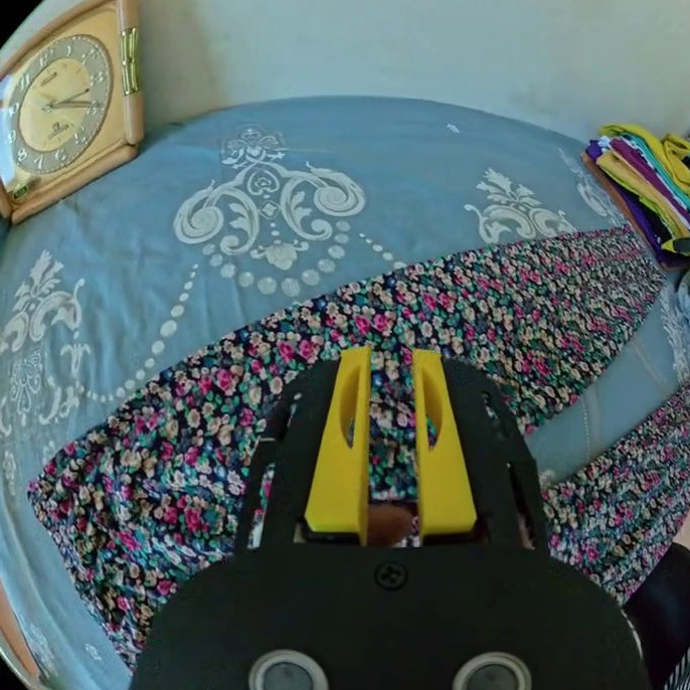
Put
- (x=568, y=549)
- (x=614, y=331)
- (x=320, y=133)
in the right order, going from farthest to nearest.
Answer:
1. (x=320, y=133)
2. (x=614, y=331)
3. (x=568, y=549)

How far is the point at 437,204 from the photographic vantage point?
33.8cm

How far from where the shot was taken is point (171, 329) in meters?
0.252

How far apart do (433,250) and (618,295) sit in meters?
0.335

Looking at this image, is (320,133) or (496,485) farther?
(320,133)

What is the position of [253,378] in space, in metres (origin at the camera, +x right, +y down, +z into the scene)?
(-0.076, 0.027, 0.229)

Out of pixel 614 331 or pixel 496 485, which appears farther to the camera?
pixel 614 331

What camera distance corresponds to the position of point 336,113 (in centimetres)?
41.0

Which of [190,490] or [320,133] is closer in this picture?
[190,490]

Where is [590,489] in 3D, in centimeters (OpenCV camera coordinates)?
(26.2, 15.7, 20.2)

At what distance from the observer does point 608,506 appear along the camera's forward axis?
191 mm

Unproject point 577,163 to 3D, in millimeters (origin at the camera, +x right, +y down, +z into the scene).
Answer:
(583, -500, 485)

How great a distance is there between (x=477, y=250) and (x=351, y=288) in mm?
168

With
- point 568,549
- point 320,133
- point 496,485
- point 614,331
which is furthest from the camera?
point 320,133

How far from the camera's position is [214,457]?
0.203 meters

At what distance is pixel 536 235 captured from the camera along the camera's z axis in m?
0.340

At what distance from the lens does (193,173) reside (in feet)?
1.095

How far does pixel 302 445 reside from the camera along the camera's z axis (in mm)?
80

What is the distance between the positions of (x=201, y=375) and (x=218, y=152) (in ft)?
1.124

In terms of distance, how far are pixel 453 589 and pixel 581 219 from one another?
2.011 ft

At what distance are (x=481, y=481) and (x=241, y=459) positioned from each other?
191 mm

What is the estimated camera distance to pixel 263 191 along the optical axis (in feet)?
1.061

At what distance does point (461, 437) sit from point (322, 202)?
1.060 ft
